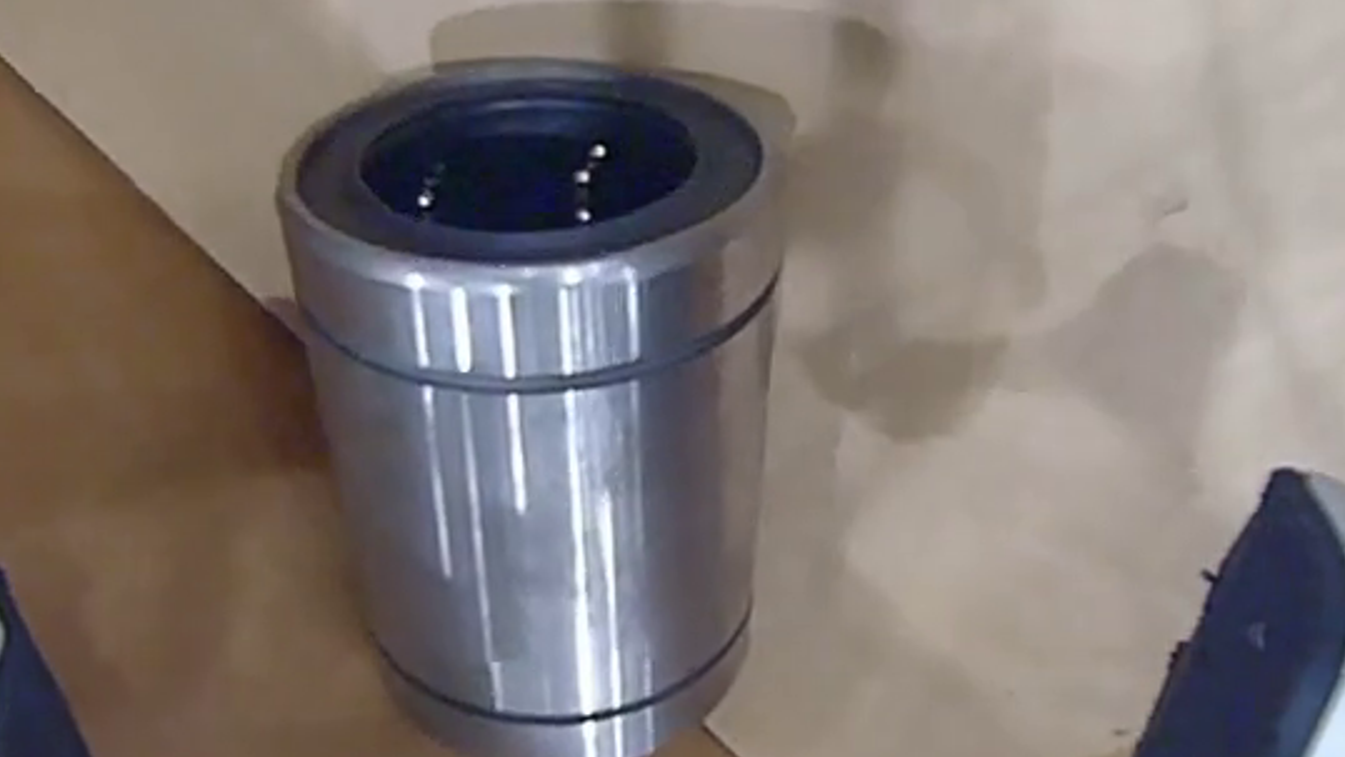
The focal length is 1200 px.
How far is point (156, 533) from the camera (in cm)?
14.5
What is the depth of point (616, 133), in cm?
13.3
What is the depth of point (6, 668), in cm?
10.0
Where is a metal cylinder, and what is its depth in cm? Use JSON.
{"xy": [533, 253], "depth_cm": 10.9}
